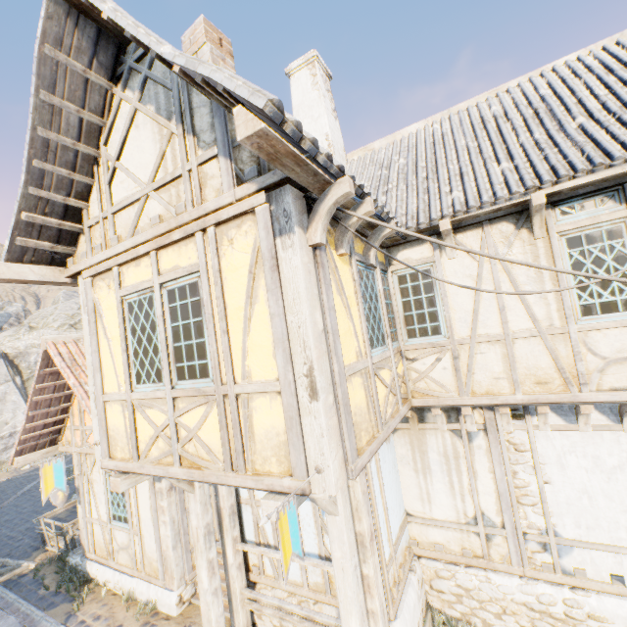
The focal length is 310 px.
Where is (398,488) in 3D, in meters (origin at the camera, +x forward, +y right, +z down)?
(6.09, 1.65, 3.40)

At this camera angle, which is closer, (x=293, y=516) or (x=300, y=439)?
(x=293, y=516)

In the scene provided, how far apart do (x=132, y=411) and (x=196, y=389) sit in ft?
4.42

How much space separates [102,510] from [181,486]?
5.23 metres

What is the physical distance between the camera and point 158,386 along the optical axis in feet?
13.4

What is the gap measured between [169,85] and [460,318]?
206 inches

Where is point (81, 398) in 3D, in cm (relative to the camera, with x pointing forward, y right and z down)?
(671, -496, 181)

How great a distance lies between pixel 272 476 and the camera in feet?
10.4

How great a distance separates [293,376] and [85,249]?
162 inches

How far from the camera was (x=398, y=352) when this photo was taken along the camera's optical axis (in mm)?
5402

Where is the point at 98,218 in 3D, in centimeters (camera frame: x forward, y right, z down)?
(460, -315, -139)

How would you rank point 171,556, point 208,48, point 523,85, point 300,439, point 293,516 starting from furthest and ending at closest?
point 171,556, point 523,85, point 208,48, point 300,439, point 293,516

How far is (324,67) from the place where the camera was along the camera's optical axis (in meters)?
7.98

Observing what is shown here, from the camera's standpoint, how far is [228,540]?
576 cm

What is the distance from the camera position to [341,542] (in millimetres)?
4027

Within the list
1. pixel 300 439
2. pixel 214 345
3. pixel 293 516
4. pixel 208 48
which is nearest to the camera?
pixel 293 516

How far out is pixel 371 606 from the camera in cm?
445

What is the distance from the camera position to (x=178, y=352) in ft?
12.8

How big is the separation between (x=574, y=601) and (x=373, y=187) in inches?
306

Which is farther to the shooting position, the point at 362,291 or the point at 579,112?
the point at 579,112

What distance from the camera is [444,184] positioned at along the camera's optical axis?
5.46 m

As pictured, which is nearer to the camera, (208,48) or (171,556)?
(208,48)

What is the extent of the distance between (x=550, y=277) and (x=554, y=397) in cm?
174
